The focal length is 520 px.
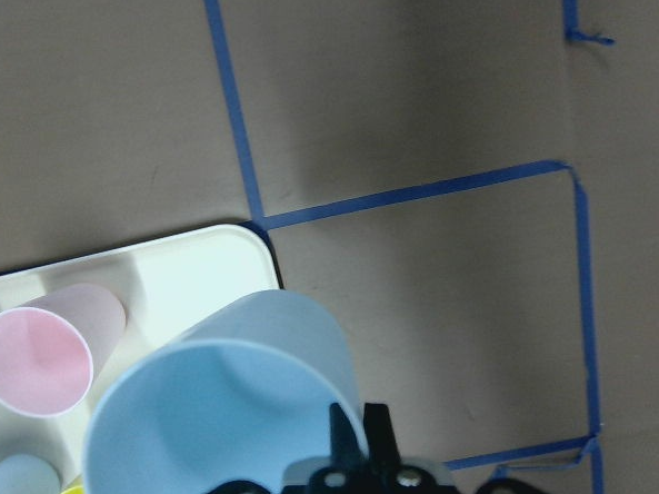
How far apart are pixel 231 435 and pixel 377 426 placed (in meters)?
0.078

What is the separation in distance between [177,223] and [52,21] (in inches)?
6.34

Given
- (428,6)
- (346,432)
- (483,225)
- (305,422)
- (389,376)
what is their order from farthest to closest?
(389,376) > (483,225) > (428,6) > (305,422) > (346,432)

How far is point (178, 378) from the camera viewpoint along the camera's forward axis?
0.622 ft

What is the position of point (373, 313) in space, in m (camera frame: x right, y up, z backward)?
(0.035, -0.052, -0.408)

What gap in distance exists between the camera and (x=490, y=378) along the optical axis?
1.384ft

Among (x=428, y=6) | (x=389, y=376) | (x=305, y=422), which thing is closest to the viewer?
(x=305, y=422)

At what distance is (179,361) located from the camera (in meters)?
0.191

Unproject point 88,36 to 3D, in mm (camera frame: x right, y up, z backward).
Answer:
(-168, 146, -357)

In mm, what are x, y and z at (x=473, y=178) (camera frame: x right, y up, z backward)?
(107, 50, -382)

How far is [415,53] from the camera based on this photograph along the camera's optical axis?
1.181ft

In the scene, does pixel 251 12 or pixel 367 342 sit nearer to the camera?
pixel 251 12

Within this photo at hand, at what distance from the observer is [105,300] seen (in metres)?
0.382

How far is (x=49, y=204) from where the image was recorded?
1.268 feet

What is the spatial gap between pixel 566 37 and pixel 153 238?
0.330m

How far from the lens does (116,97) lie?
0.367 meters

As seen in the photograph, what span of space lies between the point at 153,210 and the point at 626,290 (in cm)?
36.9

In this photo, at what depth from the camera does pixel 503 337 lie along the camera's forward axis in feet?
1.354

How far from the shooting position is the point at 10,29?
1.167 feet

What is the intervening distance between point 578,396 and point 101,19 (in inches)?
18.25

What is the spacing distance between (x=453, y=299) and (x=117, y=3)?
324 mm

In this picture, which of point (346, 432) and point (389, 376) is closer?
point (346, 432)

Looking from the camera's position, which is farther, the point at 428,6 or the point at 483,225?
the point at 483,225
